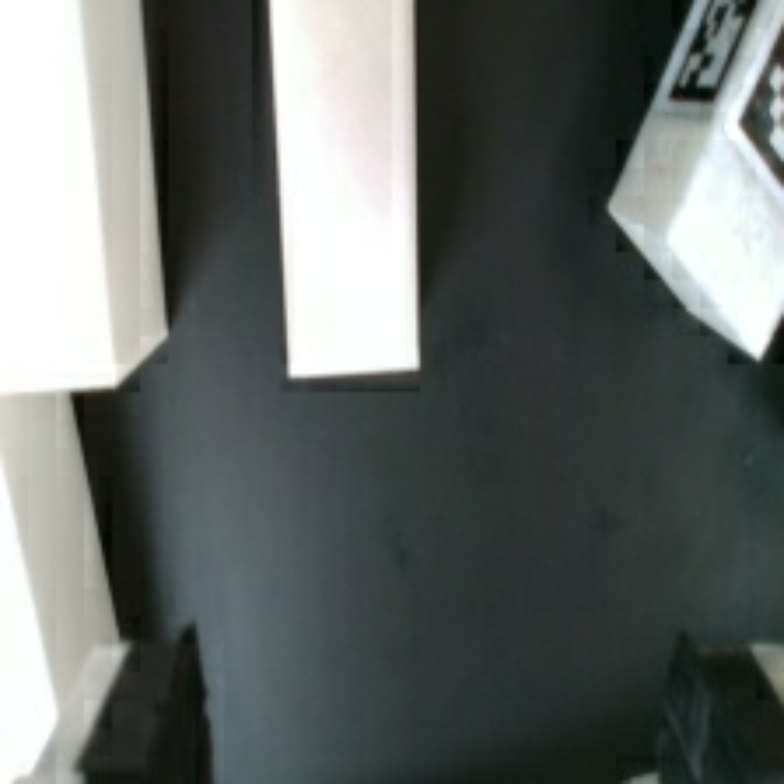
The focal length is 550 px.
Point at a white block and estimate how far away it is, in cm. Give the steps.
Pixel: (344, 68)
Opposite edges: (281, 189), (414, 184)
Apparent span = sqrt((414 - 281)^2 + (189 - 184)^2) = 133 px
Actual span ≈ 2.9 cm
Distance = focal length * actual span / apparent span = 550 * 2.9 / 133 = 12.0 cm
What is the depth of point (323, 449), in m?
0.162
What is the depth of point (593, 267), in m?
0.155
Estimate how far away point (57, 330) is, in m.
0.127
